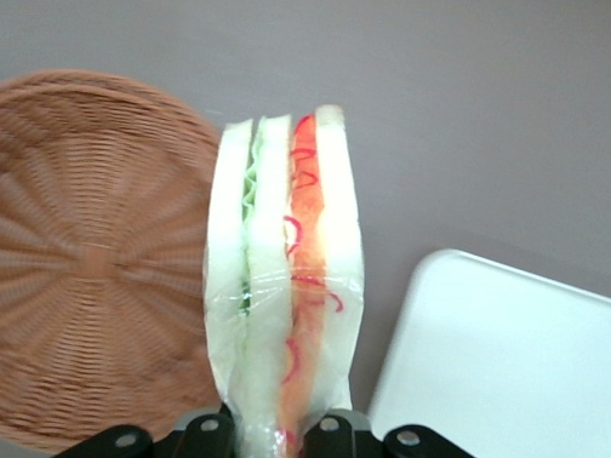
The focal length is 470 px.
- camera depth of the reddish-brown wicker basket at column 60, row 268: 15.8 inches
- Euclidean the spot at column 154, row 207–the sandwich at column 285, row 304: 11.5 inches
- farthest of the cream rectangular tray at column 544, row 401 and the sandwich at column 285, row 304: the cream rectangular tray
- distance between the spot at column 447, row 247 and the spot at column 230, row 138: 11.4 inches
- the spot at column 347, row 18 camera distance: 15.9 inches
